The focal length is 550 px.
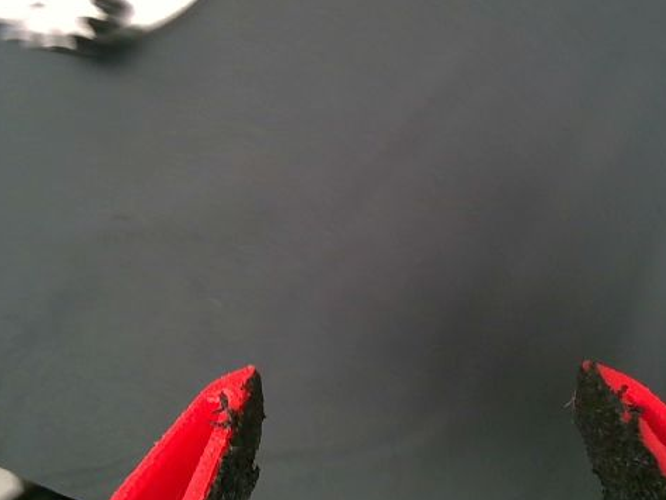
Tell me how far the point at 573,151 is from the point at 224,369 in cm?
18.3

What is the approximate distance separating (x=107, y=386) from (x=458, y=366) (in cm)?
16.7

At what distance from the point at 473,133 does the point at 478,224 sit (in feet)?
0.127

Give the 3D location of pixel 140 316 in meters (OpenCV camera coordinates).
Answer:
(-0.087, 0.030, 0.253)

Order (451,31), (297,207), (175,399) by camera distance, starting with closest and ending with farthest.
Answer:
(451,31), (297,207), (175,399)

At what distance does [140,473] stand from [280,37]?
0.621 feet

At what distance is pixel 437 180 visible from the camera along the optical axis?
227mm

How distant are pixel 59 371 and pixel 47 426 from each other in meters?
0.032

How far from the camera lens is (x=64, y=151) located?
237 mm

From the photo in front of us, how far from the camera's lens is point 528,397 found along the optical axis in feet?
0.811

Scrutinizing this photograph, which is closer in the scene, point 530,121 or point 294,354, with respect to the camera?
point 530,121

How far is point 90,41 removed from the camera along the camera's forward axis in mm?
225

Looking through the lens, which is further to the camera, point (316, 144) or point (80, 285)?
point (80, 285)

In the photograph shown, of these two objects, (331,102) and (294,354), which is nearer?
(331,102)

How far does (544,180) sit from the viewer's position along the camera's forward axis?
8.77 inches

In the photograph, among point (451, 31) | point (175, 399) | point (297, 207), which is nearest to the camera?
point (451, 31)

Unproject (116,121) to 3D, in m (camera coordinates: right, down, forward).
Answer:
(-0.090, -0.053, 0.232)

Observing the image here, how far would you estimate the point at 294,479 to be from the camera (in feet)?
0.884

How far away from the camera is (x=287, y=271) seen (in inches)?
9.56

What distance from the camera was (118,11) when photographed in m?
0.219

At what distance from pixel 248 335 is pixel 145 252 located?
0.059 metres

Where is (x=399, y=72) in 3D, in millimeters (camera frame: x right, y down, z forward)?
(27, -72, 219)

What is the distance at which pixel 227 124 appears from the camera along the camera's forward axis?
23.0 cm
